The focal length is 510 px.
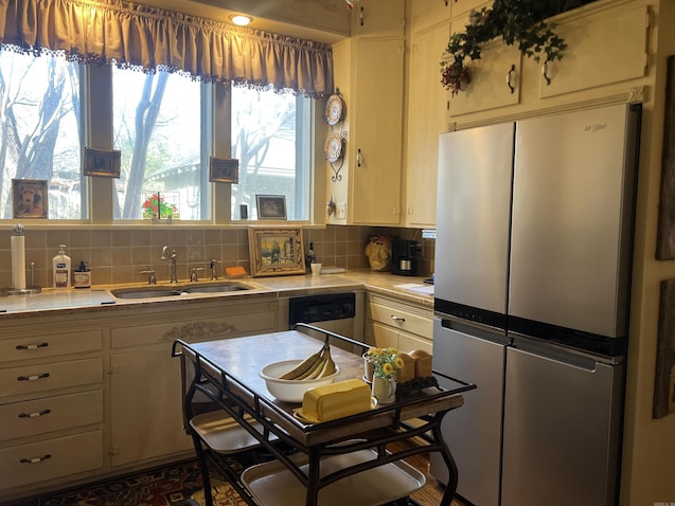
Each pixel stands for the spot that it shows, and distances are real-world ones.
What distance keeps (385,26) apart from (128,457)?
3.00 m

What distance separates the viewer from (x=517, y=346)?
2.16 metres

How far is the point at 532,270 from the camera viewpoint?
2054 mm

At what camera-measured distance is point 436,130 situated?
3190mm

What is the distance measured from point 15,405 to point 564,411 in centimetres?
237

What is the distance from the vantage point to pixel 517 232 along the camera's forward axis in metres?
2.11

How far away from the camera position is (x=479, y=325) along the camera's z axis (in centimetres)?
232

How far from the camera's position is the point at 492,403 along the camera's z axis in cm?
227

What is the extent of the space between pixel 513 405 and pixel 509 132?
1146 millimetres

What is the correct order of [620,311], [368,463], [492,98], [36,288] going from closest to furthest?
1. [368,463]
2. [620,311]
3. [492,98]
4. [36,288]

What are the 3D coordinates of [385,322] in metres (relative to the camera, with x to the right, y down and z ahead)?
(0.29, 0.43, 3.18)

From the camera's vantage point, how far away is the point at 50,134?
2.97 meters

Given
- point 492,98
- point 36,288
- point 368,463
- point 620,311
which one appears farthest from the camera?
point 36,288

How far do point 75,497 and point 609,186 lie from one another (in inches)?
106

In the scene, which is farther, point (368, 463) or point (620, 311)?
point (620, 311)

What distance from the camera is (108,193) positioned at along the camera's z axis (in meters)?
3.08

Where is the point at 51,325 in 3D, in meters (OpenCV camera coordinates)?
(-1.32, 0.34, 2.38)

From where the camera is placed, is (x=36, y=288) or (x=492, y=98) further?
(x=36, y=288)

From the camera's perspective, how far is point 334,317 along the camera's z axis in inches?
126

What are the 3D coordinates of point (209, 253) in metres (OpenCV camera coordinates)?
(-0.85, 0.00, 3.42)

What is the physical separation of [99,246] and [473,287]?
7.11 feet

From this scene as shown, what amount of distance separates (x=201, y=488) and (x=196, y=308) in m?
0.90

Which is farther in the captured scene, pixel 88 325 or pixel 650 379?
pixel 88 325
